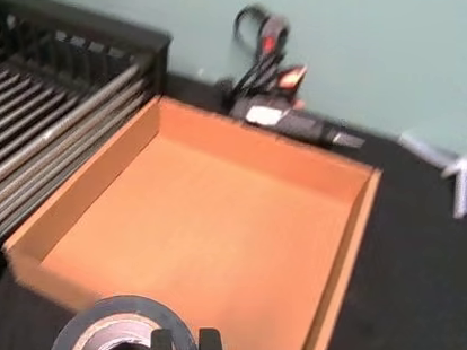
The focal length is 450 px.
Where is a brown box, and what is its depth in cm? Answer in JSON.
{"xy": [216, 217], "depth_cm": 35.7}
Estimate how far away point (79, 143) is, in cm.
34.2
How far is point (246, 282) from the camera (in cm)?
31.5
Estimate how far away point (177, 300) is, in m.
0.303
